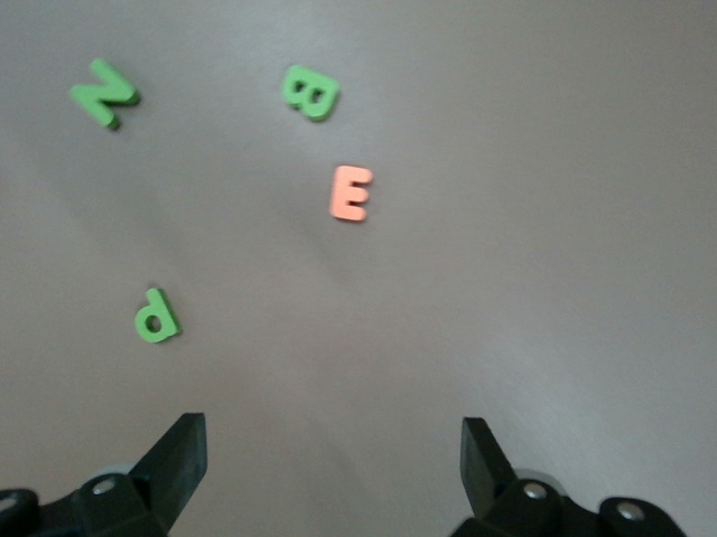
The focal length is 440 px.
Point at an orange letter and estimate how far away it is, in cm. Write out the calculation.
Location: (344, 195)
Edge pixels: (346, 218), (355, 167)
Apparent size = √((355 − 346)² + (218 − 167)²) = 52 px
True size ≈ 3.1 cm
Depth = focal length × true size / apparent size = 440 × 3.1 / 52 = 26.2 cm
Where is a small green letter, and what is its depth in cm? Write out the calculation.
Location: (155, 313)
Edge pixels: (135, 324), (171, 308)
Apparent size = √((171 − 135)² + (324 − 308)²) = 39 px
True size ≈ 2.6 cm
Depth = focal length × true size / apparent size = 440 × 2.6 / 39 = 29.3 cm
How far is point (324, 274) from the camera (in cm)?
27.7
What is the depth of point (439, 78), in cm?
26.5
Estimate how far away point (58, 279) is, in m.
0.282
